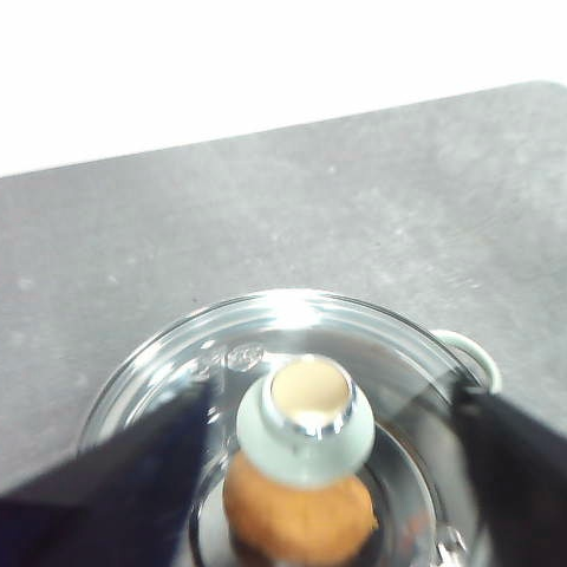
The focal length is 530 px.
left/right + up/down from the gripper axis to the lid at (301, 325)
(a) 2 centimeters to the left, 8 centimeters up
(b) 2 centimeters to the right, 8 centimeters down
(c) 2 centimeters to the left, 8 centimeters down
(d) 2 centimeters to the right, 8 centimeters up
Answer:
(c)
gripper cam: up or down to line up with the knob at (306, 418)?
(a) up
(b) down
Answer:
(b)
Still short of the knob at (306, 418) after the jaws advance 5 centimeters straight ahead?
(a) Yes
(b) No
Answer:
(a)
